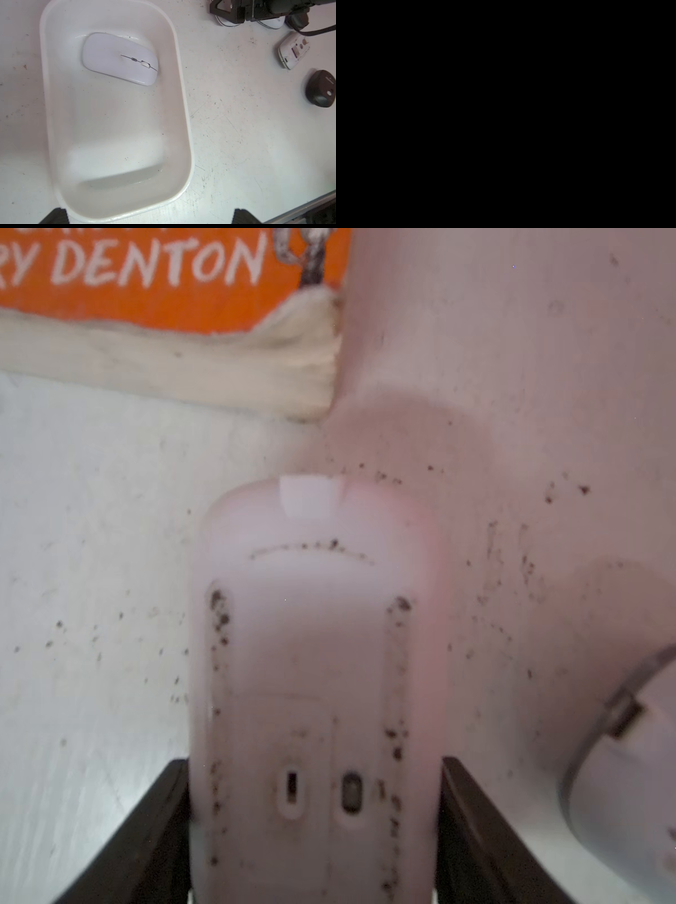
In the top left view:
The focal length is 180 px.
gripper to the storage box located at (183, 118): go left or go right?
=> Right
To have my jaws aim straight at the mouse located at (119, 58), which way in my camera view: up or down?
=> Up
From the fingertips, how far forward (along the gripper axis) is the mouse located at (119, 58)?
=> 19.6cm
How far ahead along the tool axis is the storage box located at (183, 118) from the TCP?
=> 14.8cm
